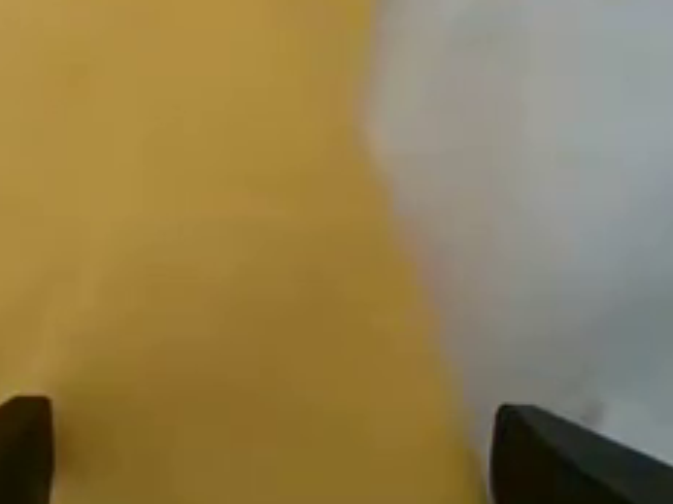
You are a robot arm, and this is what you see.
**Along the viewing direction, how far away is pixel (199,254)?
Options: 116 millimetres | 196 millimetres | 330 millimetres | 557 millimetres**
116 millimetres

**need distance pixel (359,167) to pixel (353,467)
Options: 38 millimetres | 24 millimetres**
38 millimetres

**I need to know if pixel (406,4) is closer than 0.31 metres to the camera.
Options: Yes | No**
Yes

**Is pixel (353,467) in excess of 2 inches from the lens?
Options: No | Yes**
Yes

